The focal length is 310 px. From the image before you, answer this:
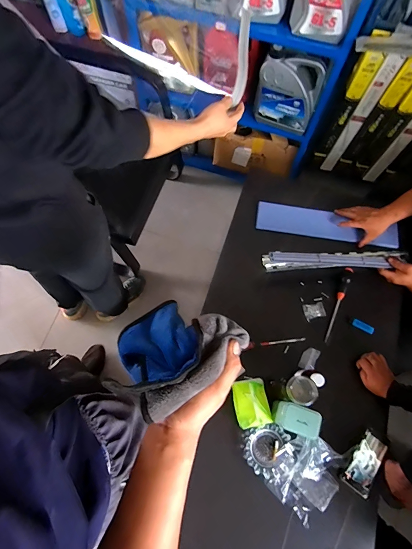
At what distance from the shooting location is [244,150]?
1420 millimetres

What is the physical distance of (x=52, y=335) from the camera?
138.9 cm

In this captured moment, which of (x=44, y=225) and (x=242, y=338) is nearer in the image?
(x=242, y=338)

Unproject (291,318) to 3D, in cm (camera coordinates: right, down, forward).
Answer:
(26.9, 13.8, 96.9)

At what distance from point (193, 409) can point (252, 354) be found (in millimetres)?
604

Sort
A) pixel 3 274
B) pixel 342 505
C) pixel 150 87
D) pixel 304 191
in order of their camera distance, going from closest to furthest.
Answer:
pixel 342 505
pixel 304 191
pixel 150 87
pixel 3 274

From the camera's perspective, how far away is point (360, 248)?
3.442 ft

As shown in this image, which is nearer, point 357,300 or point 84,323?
point 357,300

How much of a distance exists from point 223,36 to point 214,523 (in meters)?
1.61

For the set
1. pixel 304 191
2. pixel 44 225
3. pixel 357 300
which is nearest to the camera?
pixel 44 225

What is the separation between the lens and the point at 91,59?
1126mm

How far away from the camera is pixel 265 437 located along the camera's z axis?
2.798 feet

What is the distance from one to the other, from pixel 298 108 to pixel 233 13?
1.217 feet

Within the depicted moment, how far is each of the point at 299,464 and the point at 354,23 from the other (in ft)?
4.11

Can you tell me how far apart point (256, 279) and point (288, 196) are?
33.3cm

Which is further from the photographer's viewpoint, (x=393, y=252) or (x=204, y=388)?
(x=393, y=252)

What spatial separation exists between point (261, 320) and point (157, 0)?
1111mm

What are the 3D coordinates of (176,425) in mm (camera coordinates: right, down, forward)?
(-33, 169, 345)

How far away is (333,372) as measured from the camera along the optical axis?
0.92 m

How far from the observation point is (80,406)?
498 mm

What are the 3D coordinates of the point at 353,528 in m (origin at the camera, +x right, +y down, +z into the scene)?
(0.381, 0.656, 0.800)

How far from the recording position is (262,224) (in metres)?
1.06

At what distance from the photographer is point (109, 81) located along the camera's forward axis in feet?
3.98
